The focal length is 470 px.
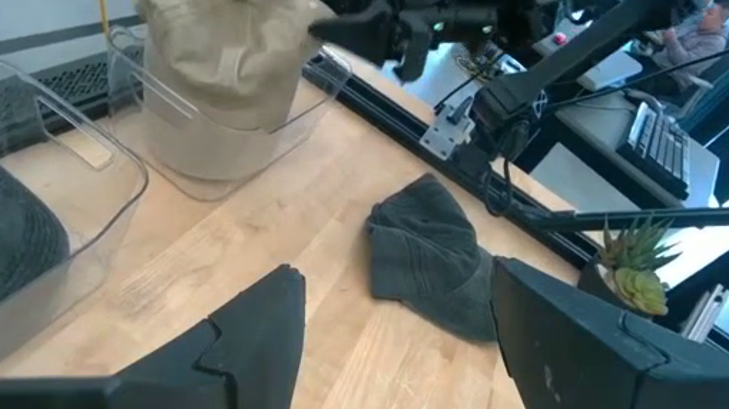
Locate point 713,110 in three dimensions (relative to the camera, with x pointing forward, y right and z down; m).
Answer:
(3.909, 2.928, -0.789)

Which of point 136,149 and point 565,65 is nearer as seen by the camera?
point 136,149

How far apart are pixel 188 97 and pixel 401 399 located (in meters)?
0.339

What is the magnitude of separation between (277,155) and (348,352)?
25.5 cm

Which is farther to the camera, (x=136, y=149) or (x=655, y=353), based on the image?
(x=136, y=149)

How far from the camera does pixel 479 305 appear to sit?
51.1 cm

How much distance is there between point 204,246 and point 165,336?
95 millimetres

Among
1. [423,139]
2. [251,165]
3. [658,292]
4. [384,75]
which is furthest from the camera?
[384,75]

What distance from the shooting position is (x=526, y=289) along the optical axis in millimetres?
88

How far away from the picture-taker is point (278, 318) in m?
0.080

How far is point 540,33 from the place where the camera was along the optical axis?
48.1 centimetres

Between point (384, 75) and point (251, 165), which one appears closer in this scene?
point (251, 165)

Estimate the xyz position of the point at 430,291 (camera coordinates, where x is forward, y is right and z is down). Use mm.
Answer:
(497, 69, 92)

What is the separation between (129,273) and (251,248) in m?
0.112

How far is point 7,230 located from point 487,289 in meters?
0.441

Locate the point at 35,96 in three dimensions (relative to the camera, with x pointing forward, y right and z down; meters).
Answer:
(0.411, -0.303, -0.099)

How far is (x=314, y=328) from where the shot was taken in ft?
1.383

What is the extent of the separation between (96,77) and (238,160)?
0.182m

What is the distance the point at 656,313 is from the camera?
23.29 inches

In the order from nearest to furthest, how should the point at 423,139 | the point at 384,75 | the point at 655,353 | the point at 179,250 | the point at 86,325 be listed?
the point at 655,353, the point at 86,325, the point at 179,250, the point at 423,139, the point at 384,75

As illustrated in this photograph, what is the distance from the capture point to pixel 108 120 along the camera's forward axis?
0.473m

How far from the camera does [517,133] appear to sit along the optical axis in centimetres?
65.8

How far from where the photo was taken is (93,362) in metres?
0.318
